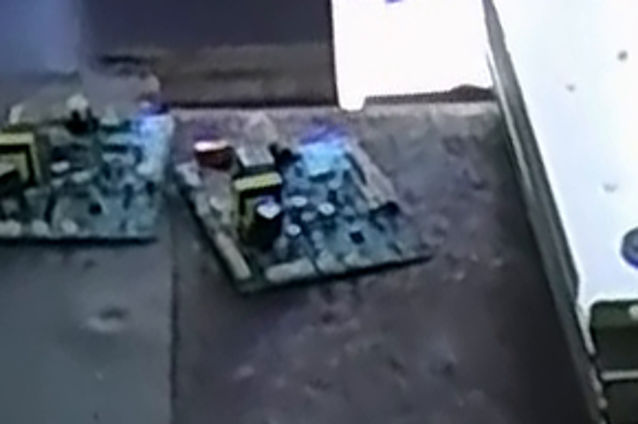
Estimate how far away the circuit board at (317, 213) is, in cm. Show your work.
Edges: (176, 165), (428, 255)
True size ≈ 17.4 cm
Apparent size = √((428 - 176)² + (255 - 165)²) = 268 px
Focal length ≈ 1510 px
Depth = focal length · true size / apparent size = 1510 · 17.4 / 268 = 98.0 cm
